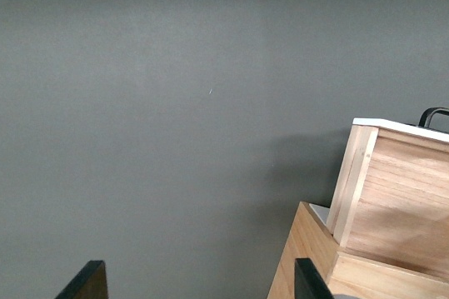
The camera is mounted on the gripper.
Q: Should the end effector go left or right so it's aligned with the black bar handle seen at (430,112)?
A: right
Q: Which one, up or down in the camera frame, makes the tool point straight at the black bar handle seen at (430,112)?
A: up
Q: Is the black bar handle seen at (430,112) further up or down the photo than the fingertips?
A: up
